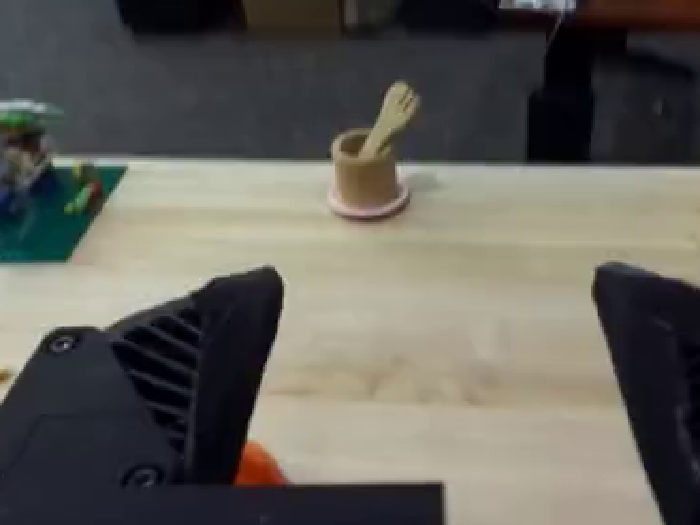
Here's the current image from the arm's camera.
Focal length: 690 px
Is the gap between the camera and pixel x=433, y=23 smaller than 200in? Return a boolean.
true
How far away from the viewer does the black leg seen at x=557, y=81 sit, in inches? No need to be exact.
Estimated at 58in.
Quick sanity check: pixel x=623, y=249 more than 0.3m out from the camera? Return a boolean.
true
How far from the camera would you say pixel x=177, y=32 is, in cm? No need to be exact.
It's roughly 345cm from the lens.
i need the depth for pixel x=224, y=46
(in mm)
Looks like 3314mm.
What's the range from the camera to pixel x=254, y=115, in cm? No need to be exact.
Around 275cm.
